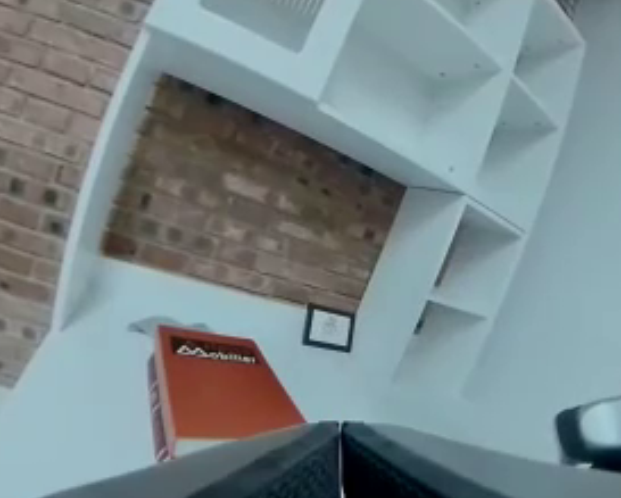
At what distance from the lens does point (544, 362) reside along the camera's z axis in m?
0.980

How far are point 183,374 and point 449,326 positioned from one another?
0.830m

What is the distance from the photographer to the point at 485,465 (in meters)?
0.072

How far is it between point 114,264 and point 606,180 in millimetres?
1510

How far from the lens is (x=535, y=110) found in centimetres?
79.5

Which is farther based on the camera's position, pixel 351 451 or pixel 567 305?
pixel 567 305

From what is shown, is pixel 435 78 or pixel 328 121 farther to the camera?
pixel 435 78

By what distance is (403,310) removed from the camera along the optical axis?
32.40 inches

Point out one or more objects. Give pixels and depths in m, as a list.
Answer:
- book (219, 385): 0.432 m

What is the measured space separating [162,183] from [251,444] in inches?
32.04

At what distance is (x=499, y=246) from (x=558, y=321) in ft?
1.262

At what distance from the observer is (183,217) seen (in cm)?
83.6

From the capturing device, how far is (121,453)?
346 mm

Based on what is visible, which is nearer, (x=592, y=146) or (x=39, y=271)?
(x=39, y=271)

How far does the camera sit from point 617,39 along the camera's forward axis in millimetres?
966

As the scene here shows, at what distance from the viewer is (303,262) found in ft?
3.216

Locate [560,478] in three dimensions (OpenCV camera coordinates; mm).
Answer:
(57, 54, 59)

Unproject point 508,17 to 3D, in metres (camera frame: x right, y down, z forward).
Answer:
(0.515, -0.625, 0.730)
